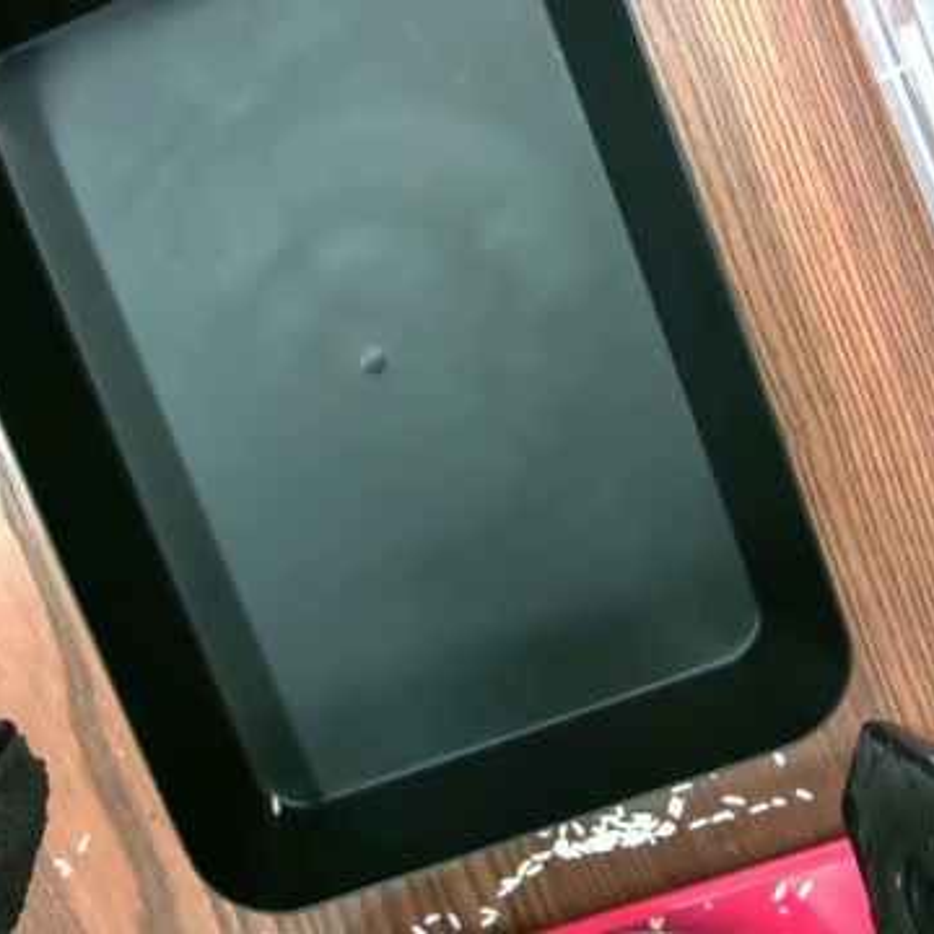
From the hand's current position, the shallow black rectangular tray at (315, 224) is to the left.
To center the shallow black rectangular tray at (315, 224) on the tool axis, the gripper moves 39 mm left and 27 mm up.
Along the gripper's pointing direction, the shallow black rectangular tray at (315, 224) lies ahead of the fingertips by 188 mm.
